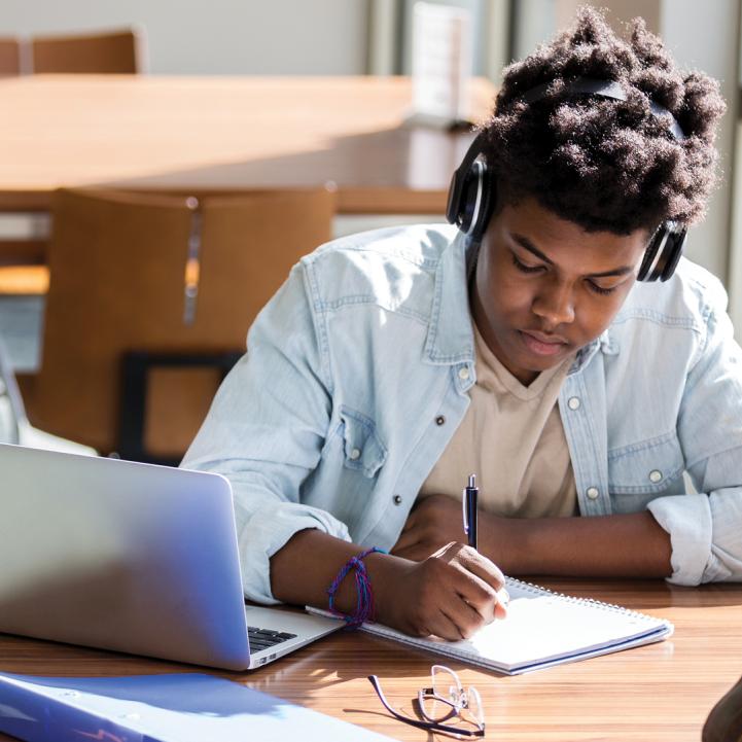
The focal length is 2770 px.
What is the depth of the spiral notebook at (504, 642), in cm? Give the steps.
Opposite edges: (362, 626), (671, 633)
Physical span ~ 23.0 cm
Apparent span = sqrt((671 - 362)**2 + (633 - 626)**2) = 309 px
Depth = focal length * physical span / apparent span = 2770 * 23.0 / 309 = 206.2 cm
